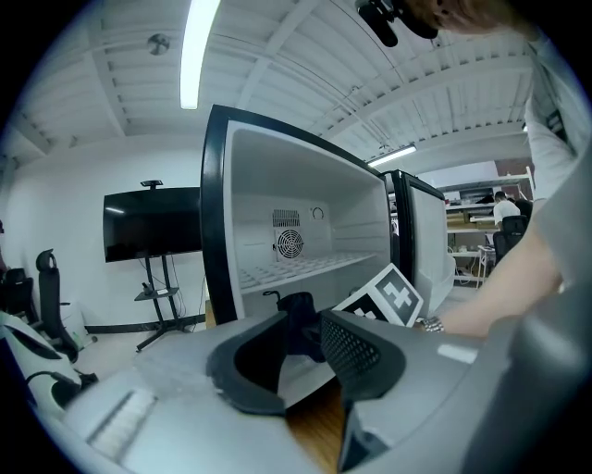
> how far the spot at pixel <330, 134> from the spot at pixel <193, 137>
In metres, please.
2.239 metres
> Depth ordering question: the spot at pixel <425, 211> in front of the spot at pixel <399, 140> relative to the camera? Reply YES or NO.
YES
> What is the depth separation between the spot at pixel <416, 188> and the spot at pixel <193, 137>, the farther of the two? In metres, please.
1.203 metres
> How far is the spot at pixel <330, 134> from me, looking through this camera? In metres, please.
2.067 metres
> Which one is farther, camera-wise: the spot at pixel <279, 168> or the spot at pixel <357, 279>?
The spot at pixel <357, 279>
